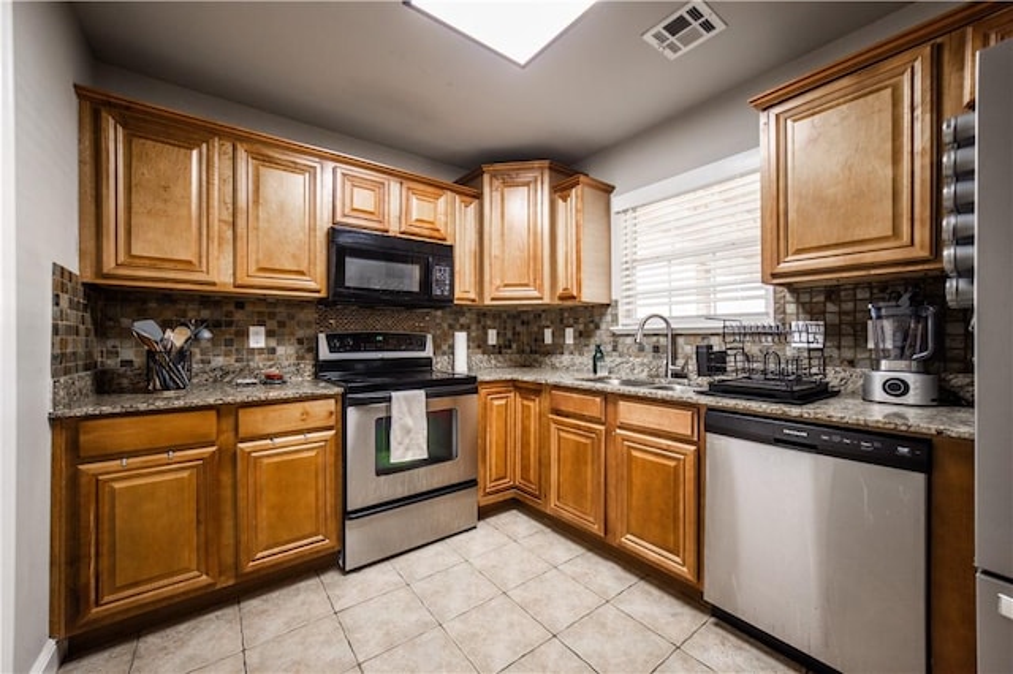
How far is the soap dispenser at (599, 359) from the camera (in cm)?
296.3
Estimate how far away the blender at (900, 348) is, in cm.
161.8
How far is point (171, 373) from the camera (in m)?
2.006
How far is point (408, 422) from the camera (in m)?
2.266
